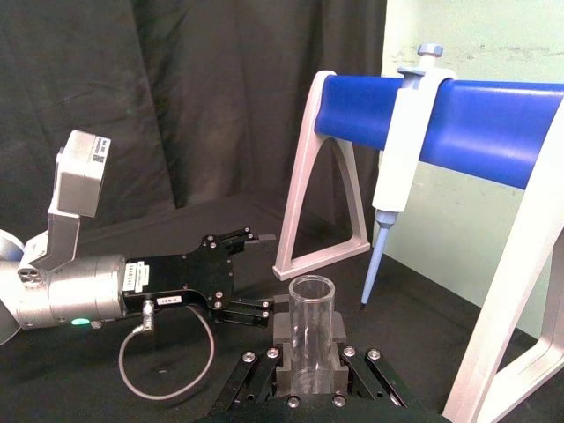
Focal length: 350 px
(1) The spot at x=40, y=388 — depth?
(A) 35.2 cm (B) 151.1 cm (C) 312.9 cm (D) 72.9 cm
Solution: A
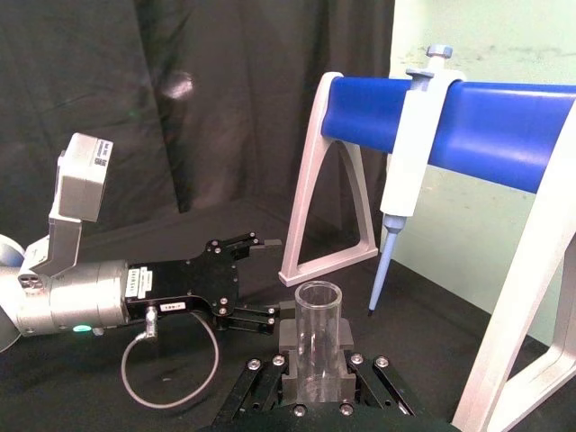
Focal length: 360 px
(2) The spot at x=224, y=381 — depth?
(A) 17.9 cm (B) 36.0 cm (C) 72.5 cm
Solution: B
